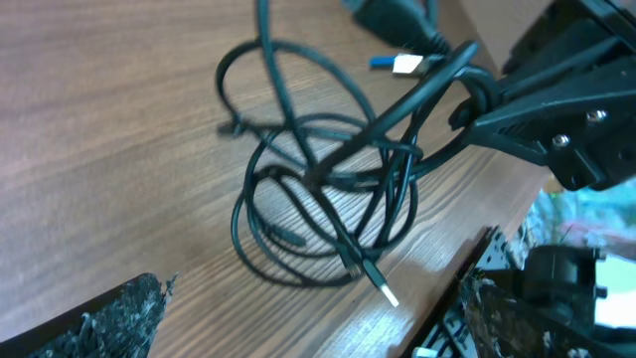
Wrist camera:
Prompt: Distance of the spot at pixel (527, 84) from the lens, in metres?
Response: about 0.151 metres

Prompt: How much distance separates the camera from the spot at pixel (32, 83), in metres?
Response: about 0.263 metres

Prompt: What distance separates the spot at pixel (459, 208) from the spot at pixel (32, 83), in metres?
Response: about 0.566 metres

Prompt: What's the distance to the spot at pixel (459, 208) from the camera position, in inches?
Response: about 21.4 inches

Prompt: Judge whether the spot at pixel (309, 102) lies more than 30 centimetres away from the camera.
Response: yes

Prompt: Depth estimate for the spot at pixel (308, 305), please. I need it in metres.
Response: about 0.343 metres

